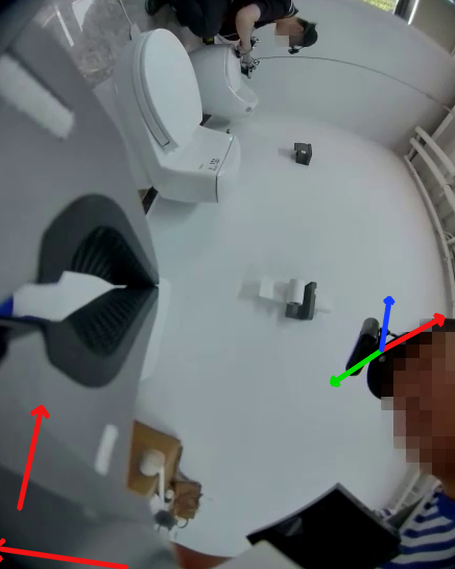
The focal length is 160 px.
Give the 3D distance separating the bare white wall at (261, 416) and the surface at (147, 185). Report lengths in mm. 1343
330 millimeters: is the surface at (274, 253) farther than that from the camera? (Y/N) Y
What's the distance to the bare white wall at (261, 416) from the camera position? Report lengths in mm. 625
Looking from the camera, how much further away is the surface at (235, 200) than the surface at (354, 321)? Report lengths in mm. 235
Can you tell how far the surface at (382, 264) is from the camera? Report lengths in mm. 738
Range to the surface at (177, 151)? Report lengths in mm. 569
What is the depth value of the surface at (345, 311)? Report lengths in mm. 703
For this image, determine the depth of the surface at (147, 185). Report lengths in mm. 742
